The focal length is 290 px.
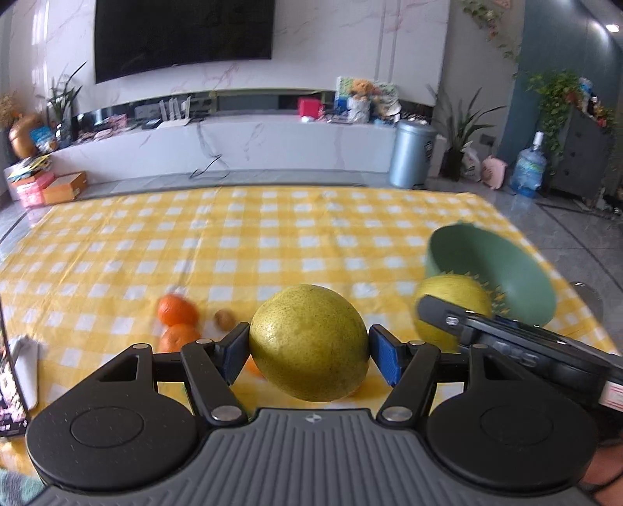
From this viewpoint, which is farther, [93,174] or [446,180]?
[446,180]

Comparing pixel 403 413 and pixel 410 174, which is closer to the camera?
pixel 403 413

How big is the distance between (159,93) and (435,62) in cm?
194.4

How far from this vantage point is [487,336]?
0.400 feet

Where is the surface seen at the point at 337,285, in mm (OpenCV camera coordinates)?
(33, 35, 388)

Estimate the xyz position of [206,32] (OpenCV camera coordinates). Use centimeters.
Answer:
(-63.9, -136.2, 125.3)

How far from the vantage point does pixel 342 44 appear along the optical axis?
1506mm

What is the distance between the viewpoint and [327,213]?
1.770 ft

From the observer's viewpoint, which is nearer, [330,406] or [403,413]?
[403,413]

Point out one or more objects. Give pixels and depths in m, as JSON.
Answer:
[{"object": "little brown fruit", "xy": [225, 318], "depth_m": 0.309}, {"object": "bowl", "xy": [490, 272], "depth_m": 0.398}, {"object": "desk", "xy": [272, 241], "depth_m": 0.458}, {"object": "big yellow-green pear", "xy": [309, 343], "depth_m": 0.121}]

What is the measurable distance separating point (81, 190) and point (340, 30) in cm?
201.0

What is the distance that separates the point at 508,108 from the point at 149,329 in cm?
281.6

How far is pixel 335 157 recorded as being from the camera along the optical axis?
5.783ft

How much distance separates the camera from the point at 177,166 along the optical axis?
162.1cm

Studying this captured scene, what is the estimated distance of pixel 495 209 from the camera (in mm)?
649

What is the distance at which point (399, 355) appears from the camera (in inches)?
4.11

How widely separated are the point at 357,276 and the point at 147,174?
5.722 feet

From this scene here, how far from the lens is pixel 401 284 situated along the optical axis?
400 mm
